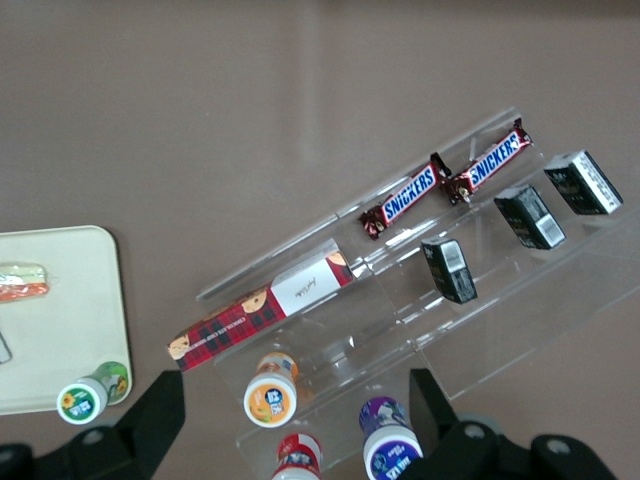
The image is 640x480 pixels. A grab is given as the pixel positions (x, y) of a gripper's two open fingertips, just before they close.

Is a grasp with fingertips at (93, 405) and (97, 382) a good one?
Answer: No

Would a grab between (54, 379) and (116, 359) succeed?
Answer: No

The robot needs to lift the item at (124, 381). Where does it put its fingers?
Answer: [[76, 370], [111, 414]]

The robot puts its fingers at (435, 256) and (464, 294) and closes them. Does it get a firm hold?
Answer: No

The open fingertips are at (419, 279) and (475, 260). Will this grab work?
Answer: Yes

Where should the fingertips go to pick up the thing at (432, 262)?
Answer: [[426, 277], [468, 260]]

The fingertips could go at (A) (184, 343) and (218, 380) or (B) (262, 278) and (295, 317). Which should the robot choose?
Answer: B

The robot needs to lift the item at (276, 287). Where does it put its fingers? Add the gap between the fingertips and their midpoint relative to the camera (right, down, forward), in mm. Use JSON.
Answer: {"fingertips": [[248, 287], [272, 330]], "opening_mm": 63, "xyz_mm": [-80, 86, 487]}

